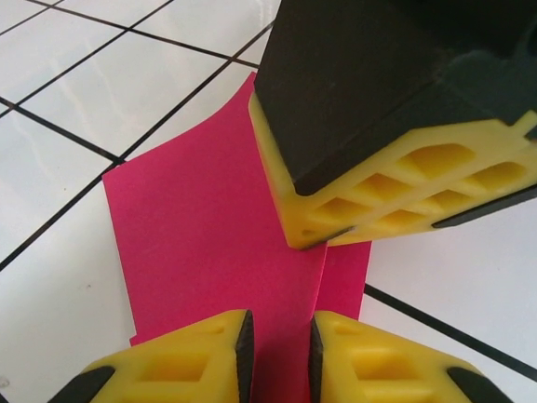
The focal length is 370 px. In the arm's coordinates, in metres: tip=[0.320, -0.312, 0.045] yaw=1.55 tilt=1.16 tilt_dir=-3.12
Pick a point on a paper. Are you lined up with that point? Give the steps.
Paper: pixel (202, 228)
Spot straight below the gripper: (283, 341)
Error right in the picture ≈ -0.033 m
Error up in the picture ≈ 0.051 m
Picture right, in the arm's axes = (cos(yaw), sin(yaw)) = (cos(1.55), sin(1.55)) = (0.021, 1.000)
Picture up, in the arm's axes = (-sin(yaw), cos(yaw)) = (-1.000, 0.021)
Move = error right · picture right + error up · picture up = -0.033 · (0.021, 1.000) + 0.051 · (-1.000, 0.021) = (-0.052, -0.032) m
Target = tip + move = (0.320, -0.312) + (-0.052, -0.032) = (0.268, -0.344) m
Length of the move = √((-0.052)² + (-0.032)²) = 0.061 m
Lined up (within 0.02 m)? 0.061 ≥ 0.02, so no
